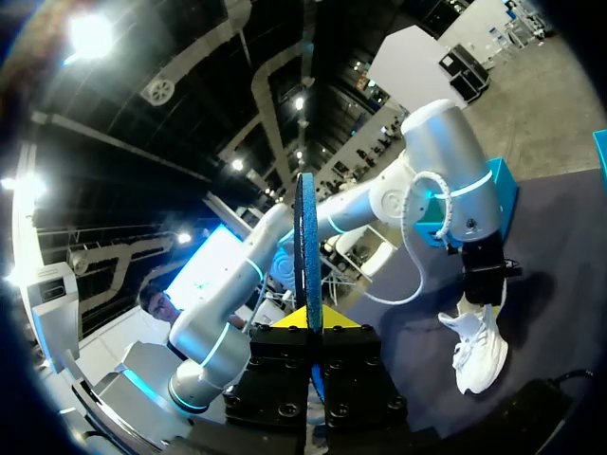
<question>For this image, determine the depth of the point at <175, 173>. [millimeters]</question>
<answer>It's 4316 mm away.</answer>
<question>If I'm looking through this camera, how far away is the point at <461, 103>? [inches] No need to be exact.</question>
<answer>That's 132 in.</answer>
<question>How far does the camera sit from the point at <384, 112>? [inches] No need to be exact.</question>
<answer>Somewhere near 233 in.</answer>
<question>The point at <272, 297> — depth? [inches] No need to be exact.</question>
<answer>167 in.</answer>
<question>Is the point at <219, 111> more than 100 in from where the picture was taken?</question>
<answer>Yes.</answer>
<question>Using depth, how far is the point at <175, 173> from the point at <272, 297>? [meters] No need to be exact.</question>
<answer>Approximately 4.20 m.</answer>
